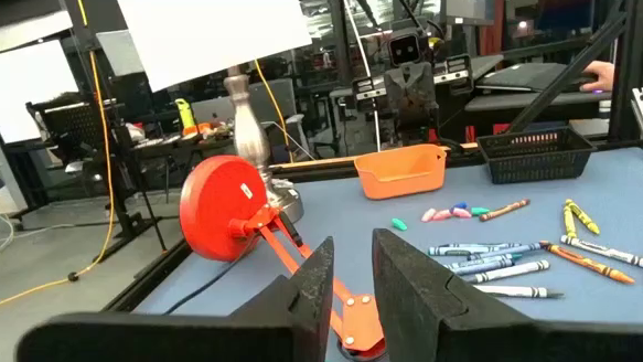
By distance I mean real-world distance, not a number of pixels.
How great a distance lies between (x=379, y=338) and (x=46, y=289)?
2.86 m

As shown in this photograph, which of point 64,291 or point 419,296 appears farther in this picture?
point 64,291

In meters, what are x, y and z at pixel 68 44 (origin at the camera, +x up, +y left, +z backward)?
(1.254, 2.327, -3.217)

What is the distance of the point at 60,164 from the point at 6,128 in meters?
2.00

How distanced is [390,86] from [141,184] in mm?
2473

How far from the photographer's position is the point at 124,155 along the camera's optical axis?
223.7 centimetres

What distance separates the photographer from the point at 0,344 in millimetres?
1833

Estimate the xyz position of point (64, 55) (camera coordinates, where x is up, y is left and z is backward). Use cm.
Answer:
(115.3, 236.8, -321.5)

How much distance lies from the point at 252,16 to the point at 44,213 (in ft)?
15.18

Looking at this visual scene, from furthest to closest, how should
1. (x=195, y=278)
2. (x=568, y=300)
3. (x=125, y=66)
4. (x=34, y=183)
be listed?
(x=34, y=183) > (x=125, y=66) > (x=195, y=278) > (x=568, y=300)

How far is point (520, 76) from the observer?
1102 millimetres

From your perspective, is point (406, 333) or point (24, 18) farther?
point (24, 18)

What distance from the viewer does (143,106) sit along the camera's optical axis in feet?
9.55

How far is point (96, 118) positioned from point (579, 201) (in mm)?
2447

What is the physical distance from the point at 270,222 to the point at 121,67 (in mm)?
2818

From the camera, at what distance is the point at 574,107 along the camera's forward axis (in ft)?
2.87

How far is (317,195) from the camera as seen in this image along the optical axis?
69.7 centimetres

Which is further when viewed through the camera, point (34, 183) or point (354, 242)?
point (34, 183)

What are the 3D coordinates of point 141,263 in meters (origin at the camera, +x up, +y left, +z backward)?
(-0.575, 1.259, -2.447)

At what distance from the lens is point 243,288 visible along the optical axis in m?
0.44

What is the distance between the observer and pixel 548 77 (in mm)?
1039

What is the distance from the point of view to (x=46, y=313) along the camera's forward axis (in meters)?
2.04

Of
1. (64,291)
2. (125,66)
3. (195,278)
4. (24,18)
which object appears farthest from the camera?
(24,18)
